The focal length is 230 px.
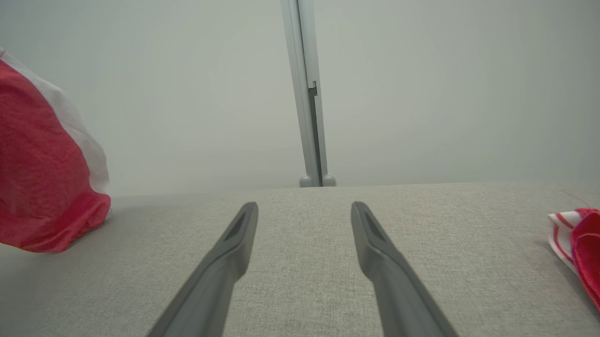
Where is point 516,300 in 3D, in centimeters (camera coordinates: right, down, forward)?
(15.6, 8.2, 15.9)

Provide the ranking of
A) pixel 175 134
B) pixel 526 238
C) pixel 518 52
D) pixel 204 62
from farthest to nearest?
pixel 175 134, pixel 204 62, pixel 518 52, pixel 526 238

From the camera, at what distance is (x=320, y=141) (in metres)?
0.66

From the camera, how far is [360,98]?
585 millimetres

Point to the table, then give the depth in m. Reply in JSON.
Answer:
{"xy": [300, 281], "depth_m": 0.201}

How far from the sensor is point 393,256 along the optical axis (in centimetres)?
7.5

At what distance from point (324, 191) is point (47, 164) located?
1.169 ft

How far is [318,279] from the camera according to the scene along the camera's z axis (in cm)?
20.1

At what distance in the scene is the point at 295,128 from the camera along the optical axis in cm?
65.6

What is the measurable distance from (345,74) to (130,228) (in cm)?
54.2

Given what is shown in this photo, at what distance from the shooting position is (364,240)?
3.28 inches

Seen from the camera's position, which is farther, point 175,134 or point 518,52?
point 175,134

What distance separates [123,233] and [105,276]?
91mm

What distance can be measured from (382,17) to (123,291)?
649 mm

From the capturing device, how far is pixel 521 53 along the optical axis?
473mm

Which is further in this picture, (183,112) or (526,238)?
(183,112)

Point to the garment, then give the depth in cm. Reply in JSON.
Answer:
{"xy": [41, 187], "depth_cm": 26.2}

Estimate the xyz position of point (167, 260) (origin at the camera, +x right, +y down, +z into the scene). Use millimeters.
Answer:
(-144, 81, 250)

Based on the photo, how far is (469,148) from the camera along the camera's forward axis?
0.59m
